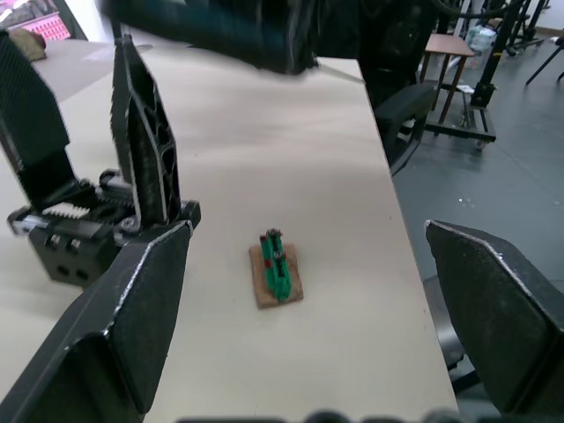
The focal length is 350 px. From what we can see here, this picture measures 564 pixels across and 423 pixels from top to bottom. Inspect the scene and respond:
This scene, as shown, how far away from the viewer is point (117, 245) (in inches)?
5.84

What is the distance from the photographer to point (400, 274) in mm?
221

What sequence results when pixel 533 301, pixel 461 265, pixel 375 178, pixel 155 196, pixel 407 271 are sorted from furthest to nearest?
pixel 375 178 → pixel 407 271 → pixel 155 196 → pixel 461 265 → pixel 533 301

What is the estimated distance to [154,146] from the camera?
0.430 ft

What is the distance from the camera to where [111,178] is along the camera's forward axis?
0.18 metres

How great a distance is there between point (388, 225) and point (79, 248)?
20.1 cm

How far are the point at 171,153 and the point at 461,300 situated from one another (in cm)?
11.7

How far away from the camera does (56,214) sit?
6.26 inches

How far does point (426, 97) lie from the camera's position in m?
0.90

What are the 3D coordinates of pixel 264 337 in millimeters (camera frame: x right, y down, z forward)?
(-8, 67, 183)

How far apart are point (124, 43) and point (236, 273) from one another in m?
0.14

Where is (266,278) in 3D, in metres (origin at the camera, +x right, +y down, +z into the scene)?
(-0.008, 0.040, 0.209)

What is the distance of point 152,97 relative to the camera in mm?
133

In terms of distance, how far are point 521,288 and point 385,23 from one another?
0.98 m

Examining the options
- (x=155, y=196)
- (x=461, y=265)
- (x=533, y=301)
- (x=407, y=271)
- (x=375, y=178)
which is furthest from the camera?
(x=375, y=178)

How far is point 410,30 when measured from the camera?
88.9 cm

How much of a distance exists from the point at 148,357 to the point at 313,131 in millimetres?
344

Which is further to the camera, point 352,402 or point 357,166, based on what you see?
point 357,166

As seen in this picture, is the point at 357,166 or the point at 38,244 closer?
the point at 38,244

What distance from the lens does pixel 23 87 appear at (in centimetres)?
13.6

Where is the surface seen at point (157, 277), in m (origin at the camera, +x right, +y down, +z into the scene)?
(-0.026, 0.014, 0.075)

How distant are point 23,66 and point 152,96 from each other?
0.05 m

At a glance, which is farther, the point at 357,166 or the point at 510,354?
the point at 357,166
